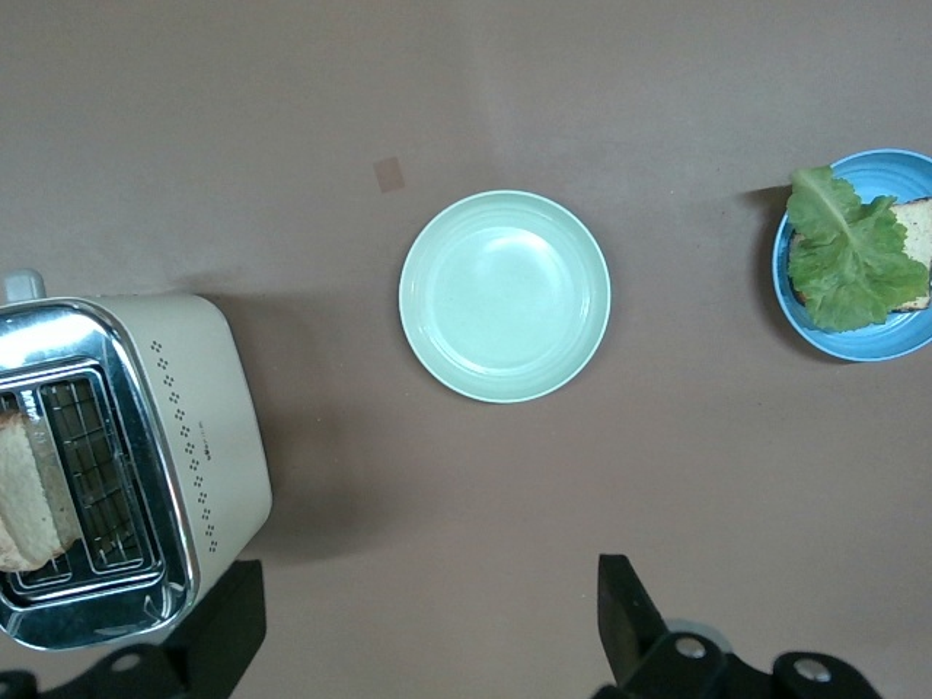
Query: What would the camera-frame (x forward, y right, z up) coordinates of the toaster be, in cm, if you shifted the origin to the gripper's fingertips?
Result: (21.6, -21.9, 4.6)
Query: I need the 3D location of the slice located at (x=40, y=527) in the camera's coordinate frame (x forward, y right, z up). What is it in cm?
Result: (37.7, -29.0, -11.6)
